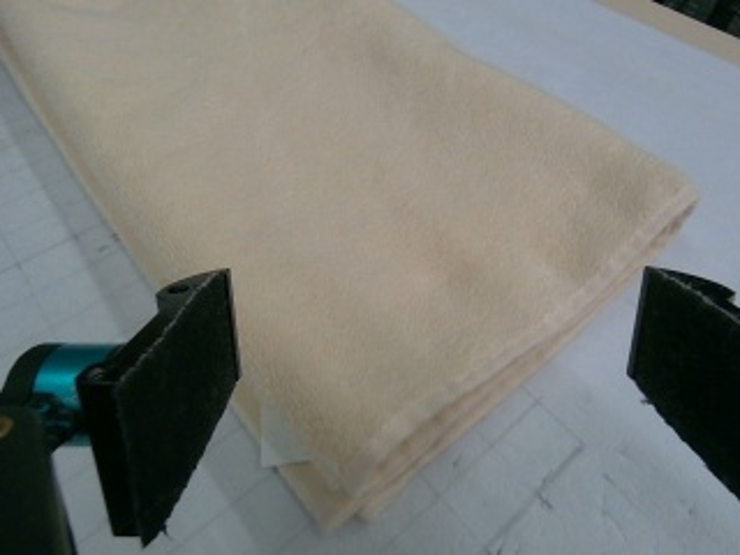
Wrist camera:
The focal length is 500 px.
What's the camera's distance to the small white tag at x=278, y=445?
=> 16.2 centimetres
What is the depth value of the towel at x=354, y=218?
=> 19.2 centimetres
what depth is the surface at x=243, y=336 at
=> 15.3 centimetres
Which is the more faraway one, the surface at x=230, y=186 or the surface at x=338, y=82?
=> the surface at x=338, y=82
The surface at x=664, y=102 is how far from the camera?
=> 27.6 centimetres
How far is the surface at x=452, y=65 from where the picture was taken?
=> 22.6 centimetres
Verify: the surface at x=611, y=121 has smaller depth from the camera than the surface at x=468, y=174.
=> no
